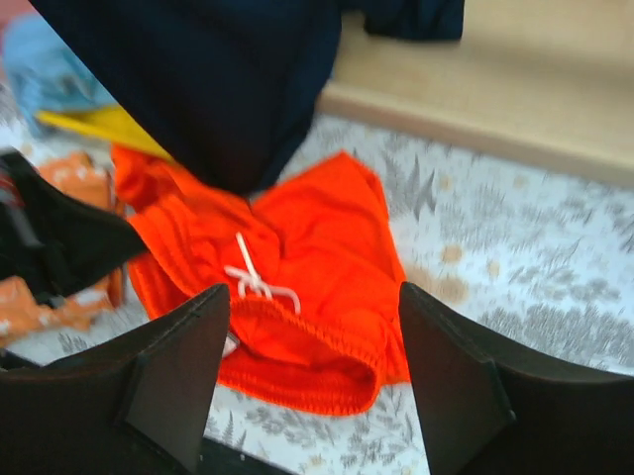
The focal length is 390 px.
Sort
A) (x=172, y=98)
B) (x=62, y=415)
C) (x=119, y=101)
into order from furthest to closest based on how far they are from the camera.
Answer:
(x=172, y=98)
(x=119, y=101)
(x=62, y=415)

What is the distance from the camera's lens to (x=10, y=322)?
487 millimetres

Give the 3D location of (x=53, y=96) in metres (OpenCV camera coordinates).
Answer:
(-0.343, -0.190, 0.501)

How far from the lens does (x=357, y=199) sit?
427 mm

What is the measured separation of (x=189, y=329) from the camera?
10.2cm

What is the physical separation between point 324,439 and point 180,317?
380 millimetres

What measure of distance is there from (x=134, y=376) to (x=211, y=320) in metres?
0.050

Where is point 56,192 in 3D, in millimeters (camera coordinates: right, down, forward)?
(-175, -33, 259)

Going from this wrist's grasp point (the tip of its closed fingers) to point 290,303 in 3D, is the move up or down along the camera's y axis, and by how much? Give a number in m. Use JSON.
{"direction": "down", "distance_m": 0.046}

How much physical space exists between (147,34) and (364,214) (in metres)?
0.264

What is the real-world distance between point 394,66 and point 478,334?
0.444 m

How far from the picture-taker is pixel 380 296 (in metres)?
0.404

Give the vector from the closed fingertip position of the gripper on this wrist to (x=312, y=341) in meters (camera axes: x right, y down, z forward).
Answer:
(-0.004, 0.086, 0.258)

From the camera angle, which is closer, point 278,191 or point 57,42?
point 278,191

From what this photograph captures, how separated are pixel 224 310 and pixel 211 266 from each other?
24.4 centimetres

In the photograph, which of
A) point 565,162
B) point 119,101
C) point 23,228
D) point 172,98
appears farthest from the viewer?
point 565,162

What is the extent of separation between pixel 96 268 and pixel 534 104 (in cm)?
46.3

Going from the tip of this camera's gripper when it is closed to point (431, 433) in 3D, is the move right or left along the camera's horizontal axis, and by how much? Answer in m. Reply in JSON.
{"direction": "right", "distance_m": 0.033}

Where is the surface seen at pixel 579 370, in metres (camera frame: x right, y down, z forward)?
(0.047, 0.023, 0.069)

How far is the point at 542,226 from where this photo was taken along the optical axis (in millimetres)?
412

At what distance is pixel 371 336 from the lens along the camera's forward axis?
0.374m

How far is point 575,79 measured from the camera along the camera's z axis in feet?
1.382

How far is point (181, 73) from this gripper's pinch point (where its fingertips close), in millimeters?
216

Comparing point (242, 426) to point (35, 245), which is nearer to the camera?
point (35, 245)

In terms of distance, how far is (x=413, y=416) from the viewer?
16.20 inches

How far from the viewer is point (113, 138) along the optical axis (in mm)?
470

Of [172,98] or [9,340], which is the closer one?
[172,98]
